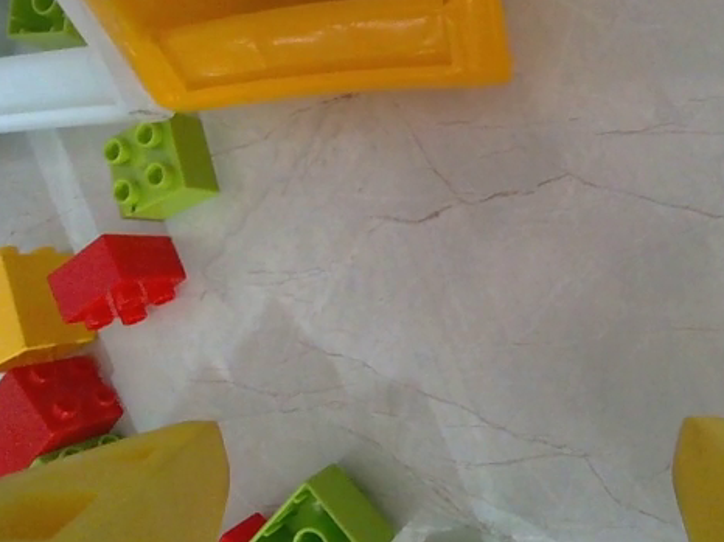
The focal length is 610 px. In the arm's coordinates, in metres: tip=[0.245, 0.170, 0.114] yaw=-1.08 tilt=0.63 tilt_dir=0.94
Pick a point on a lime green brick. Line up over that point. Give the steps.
Lime green brick: pixel (39, 24)
Going straight down, the gripper lands at: (547, 365)
Offset right in the picture ≈ -0.194 m
Offset up in the picture ≈ 0.130 m
Picture right, in the arm's axes = (cos(yaw), sin(yaw)) = (cos(-1.08), sin(-1.08)) = (0.471, -0.882)
Picture up, in the arm's axes = (-sin(yaw), cos(yaw)) = (0.882, 0.471)
Move = offset right · picture right + offset up · picture up = -0.194 · (0.471, -0.882) + 0.130 · (0.882, 0.471) = (0.023, 0.232) m
Target = tip + move = (0.245, 0.170) + (0.023, 0.232) = (0.268, 0.402) m
Length of the move = √(0.023² + 0.232²) = 0.233 m
Already lined up (within 0.02 m)? 0.233 ≥ 0.02, so no
